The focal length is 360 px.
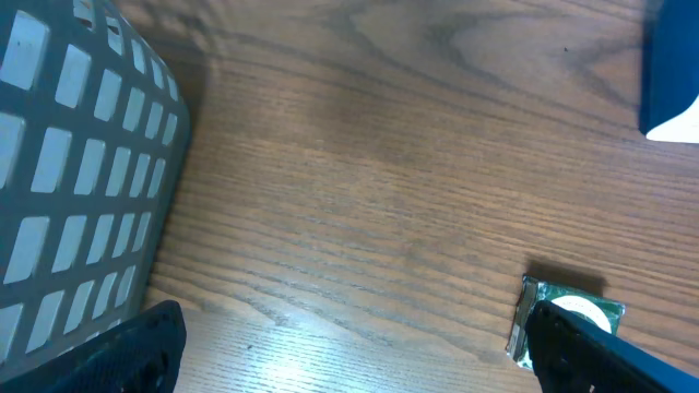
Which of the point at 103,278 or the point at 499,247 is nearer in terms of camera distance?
the point at 103,278

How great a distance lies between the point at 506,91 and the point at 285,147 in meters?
0.18

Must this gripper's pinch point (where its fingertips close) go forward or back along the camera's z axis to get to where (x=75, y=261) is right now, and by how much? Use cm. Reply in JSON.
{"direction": "forward", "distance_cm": 7.6}

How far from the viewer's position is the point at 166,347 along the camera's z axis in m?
0.09

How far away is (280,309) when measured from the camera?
27.6cm

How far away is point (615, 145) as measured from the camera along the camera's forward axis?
0.28m

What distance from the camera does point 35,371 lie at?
61mm

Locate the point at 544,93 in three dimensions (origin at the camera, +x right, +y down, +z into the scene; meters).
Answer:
(0.154, -0.084, 0.284)

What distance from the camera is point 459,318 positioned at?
27.4cm

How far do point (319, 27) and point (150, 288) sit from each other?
0.819ft

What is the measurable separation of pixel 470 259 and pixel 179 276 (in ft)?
0.75

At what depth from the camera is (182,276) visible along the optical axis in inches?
10.95

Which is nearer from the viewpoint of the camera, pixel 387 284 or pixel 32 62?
pixel 32 62

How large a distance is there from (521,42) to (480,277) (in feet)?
0.64

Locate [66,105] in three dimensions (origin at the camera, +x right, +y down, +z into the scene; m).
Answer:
(-0.116, -0.037, 0.142)

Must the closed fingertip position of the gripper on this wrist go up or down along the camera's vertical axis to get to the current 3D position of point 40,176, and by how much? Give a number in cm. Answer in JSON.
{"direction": "up", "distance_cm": 4.2}

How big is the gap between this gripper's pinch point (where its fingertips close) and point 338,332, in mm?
193

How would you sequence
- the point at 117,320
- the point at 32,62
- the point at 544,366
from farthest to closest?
the point at 117,320 > the point at 32,62 > the point at 544,366

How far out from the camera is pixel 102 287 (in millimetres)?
201

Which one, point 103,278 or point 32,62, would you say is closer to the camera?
point 32,62

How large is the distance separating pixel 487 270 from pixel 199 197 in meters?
0.23

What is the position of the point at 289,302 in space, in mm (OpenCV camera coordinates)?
(-49, 83, 276)

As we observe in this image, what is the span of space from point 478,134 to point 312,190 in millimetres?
139

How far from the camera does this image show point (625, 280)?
27.4 centimetres

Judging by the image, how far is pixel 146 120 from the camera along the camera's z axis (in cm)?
20.5

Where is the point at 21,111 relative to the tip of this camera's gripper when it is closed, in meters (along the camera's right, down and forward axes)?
(-0.115, -0.063, 0.027)

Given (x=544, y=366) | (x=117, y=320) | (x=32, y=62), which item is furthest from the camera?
(x=117, y=320)
